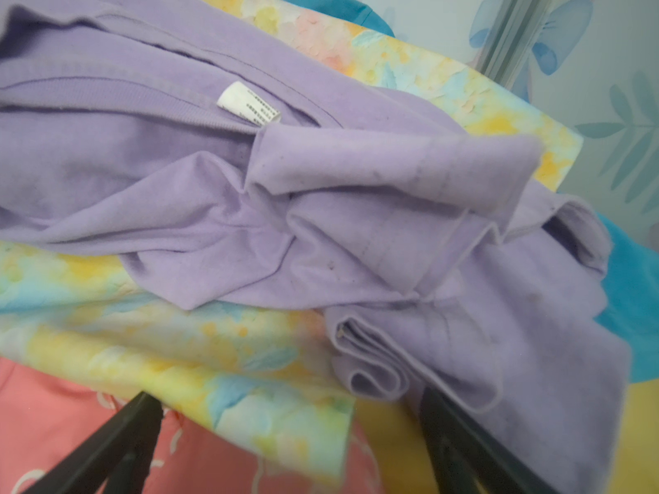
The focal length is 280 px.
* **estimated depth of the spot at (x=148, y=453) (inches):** 3
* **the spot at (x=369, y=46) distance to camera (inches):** 9
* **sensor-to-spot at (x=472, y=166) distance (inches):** 3
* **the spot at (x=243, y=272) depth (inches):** 5
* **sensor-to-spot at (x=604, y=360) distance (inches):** 4
